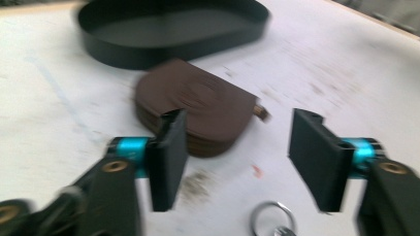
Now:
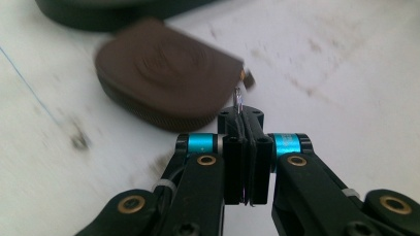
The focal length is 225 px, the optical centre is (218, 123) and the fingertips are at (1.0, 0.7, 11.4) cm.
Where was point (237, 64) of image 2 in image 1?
[253, 98]
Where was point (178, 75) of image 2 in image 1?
[203, 105]
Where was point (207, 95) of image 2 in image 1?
[229, 123]
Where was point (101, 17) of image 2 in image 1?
[138, 55]
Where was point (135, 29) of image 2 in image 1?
[167, 67]
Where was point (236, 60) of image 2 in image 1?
[252, 95]
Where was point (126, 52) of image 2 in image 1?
[160, 84]
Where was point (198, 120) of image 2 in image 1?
[221, 143]
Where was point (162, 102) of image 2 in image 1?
[191, 127]
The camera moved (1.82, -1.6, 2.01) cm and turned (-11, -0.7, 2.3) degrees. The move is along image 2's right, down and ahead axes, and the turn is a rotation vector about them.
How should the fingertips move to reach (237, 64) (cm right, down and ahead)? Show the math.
Match in image 1: (253, 98)
Lens distortion: small
Without the rotation = (253, 98) rotated by (11, 0.7, -2.3) degrees = (255, 51)
Parallax in x = 255 - 237 = 18 px
Pixels from centre = 255 - 218 = 37 px
Depth = (focal length * move right - pixels from centre * move ahead) / parallax = (225 * 1.82 - 37 * 2.01) / 18 = (409.5 - 74.37) / 18 = 335.13 / 18 = 18.6 cm
Right of the camera = (x - centre x) * depth / focal length = (237 - 218) * 18.6 / 225 = 1.6 cm
Down from the camera = (y - centre y) * depth / focal length = (64 - 123) * 18.6 / 225 = -4.9 cm
From the fingertips = (right, down, depth) - fingertips = (1.6, -4.9, 18.6) - (1.0, 0.7, 11.4) = (0.6, -5.6, 7.2) cm
Between the fingers? no
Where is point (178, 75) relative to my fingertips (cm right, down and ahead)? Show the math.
Match in image 1: (203, 105)
Lens distortion: small
Without the rotation = (203, 105) rotated by (11, 0.7, -2.3) degrees = (204, 61)
Parallax in x = 204 - 178 = 26 px
Pixels from centre = 204 - 218 = -14 px
Depth = (focal length * move right - pixels from centre * move ahead) / parallax = (225 * 1.82 - (-14) * 2.01) / 26 = (409.5 - (-28.14)) / 26 = 437.64 / 26 = 16.8 cm
Right of the camera = (x - centre x) * depth / focal length = (178 - 218) * 16.8 / 225 = -3.0 cm
Down from the camera = (y - centre y) * depth / focal length = (75 - 123) * 16.8 / 225 = -3.6 cm
From the fingertips = (right, down, depth) - fingertips = (-3.0, -3.6, 16.8) - (1.0, 0.7, 11.4) = (-4.0, -4.3, 5.4) cm
Between the fingers? no
